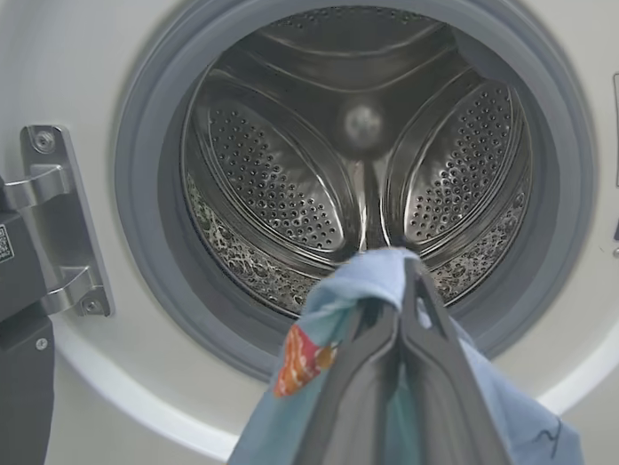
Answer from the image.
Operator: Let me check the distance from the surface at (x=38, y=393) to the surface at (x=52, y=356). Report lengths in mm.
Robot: The 3D distance between the surface at (x=38, y=393) and the surface at (x=52, y=356) comes to 23 mm.
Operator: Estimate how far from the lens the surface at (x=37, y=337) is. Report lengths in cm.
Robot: The z-distance from the camera to the surface at (x=37, y=337) is 30.0 cm.
